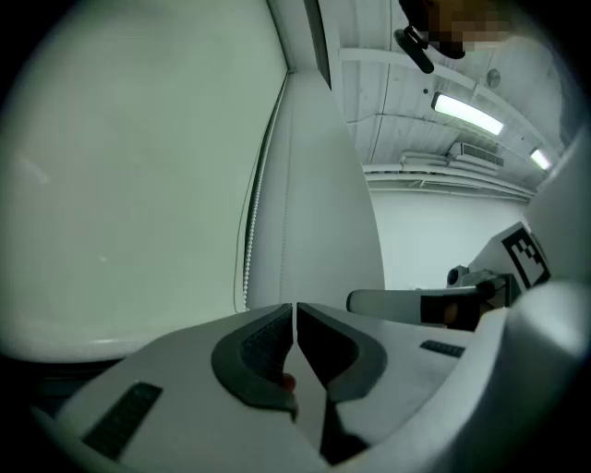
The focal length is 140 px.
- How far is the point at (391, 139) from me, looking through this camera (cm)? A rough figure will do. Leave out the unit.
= 165
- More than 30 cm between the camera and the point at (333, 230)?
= No
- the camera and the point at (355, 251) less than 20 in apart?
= Yes
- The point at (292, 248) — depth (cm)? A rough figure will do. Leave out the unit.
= 25
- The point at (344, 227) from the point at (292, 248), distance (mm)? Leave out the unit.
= 100
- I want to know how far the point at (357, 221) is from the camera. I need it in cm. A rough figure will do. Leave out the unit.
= 23
